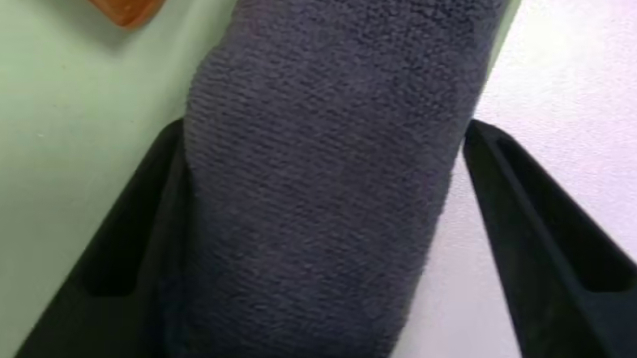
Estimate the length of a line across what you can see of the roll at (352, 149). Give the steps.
True size ≈ 5.7 cm
Opposite edges: (188, 96), (450, 181)
Size in the image = √((450 - 188)² + (181 - 96)²) = 275 px
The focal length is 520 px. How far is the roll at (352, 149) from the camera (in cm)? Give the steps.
Depth = focal length × true size / size in the image = 520 × 5.7 / 275 = 10.8 cm
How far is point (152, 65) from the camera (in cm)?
13.1
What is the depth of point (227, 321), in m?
0.104
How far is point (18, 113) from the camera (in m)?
0.132
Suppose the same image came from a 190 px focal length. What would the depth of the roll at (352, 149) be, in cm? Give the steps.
Depth = focal length × true size / size in the image = 190 × 5.7 / 275 = 3.9 cm
